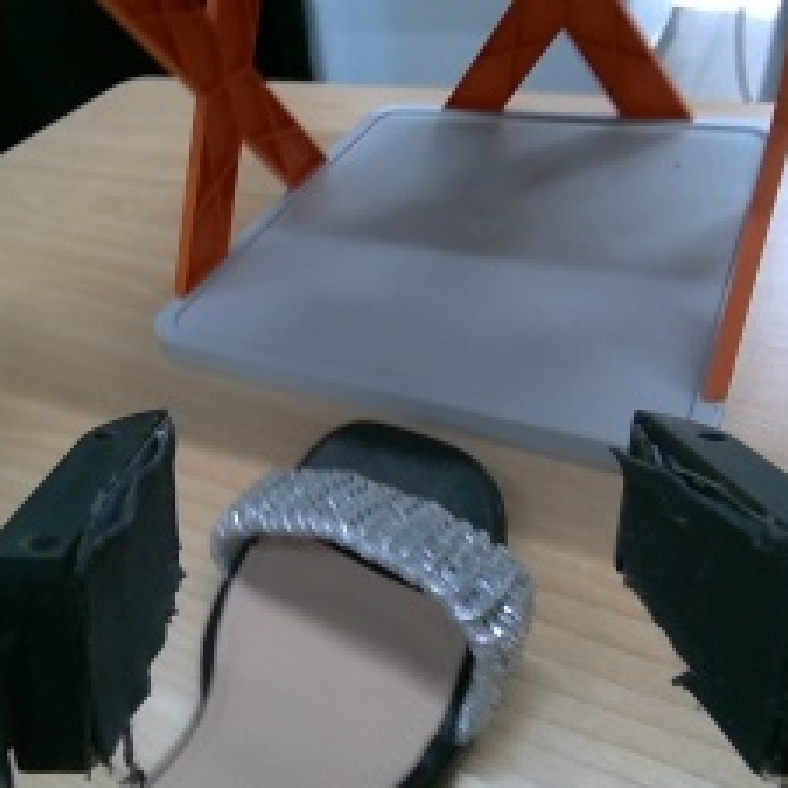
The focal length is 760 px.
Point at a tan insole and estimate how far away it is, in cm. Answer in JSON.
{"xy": [337, 660], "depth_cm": 20.8}
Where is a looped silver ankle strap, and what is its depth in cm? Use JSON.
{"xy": [334, 506], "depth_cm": 20.7}
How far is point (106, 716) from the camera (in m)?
0.076
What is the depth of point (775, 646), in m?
0.072
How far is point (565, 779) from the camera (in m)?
0.191
